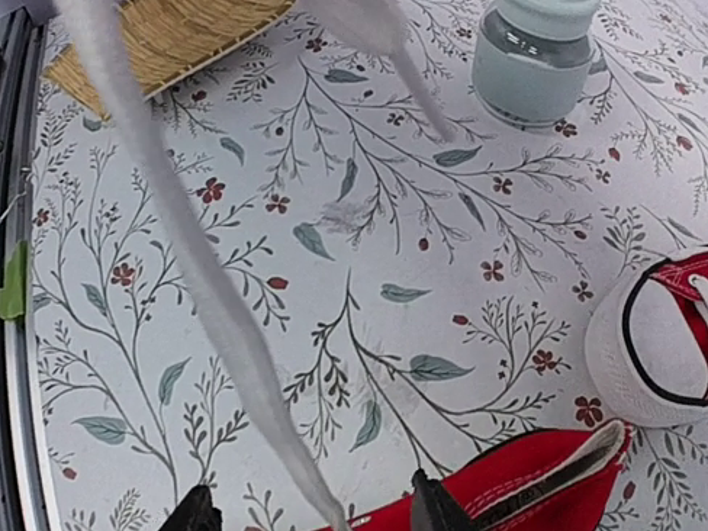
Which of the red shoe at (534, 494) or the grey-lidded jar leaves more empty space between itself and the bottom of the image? The grey-lidded jar.
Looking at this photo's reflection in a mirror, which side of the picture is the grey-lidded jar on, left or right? Left.
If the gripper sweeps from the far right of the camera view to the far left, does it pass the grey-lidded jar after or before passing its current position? Before.
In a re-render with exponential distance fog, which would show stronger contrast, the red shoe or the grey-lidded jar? The red shoe.
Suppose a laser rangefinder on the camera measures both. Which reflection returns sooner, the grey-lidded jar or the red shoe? The red shoe.
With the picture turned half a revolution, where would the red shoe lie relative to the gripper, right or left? Left.
